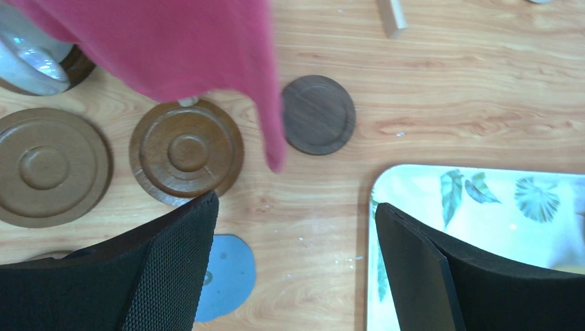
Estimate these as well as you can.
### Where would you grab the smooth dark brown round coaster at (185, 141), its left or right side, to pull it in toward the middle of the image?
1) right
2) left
1

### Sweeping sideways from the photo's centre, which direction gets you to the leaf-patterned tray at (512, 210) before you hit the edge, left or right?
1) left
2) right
2

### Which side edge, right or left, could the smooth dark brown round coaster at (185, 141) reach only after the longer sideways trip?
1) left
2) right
2

